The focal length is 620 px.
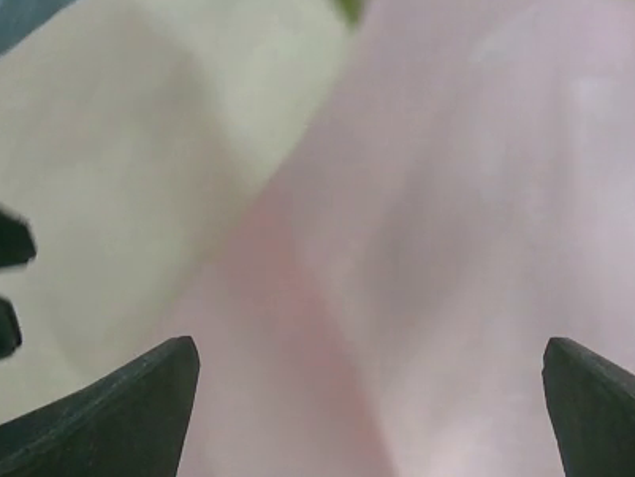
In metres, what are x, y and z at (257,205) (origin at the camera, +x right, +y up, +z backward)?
(-0.029, 0.016, -0.316)

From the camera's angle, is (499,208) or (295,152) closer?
(499,208)

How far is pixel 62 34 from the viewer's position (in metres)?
0.437

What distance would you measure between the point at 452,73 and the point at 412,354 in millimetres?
121

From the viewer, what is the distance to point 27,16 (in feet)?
1.533

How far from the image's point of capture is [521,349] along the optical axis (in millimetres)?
230

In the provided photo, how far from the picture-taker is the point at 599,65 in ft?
0.752

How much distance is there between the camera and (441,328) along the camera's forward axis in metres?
0.251

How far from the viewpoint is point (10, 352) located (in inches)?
5.25

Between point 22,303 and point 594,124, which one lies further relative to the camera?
point 22,303

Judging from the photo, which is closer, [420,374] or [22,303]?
[420,374]

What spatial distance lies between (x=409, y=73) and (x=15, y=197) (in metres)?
0.288

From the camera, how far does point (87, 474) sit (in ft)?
0.314

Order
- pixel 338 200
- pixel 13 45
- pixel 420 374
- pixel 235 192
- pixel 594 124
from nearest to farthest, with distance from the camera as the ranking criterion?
pixel 594 124, pixel 420 374, pixel 338 200, pixel 235 192, pixel 13 45

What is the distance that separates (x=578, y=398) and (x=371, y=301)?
156 millimetres

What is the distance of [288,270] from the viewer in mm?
299

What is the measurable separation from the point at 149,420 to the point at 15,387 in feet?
0.854

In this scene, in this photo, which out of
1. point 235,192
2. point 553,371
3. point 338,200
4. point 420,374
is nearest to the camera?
point 553,371

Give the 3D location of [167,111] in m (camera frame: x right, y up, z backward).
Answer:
(-0.085, 0.072, -0.367)

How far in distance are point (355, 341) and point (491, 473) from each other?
8.0 centimetres

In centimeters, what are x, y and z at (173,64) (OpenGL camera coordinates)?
(-8.2, 10.0, -36.9)

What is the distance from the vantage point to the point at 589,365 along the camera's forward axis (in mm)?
116

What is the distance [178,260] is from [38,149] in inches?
6.12
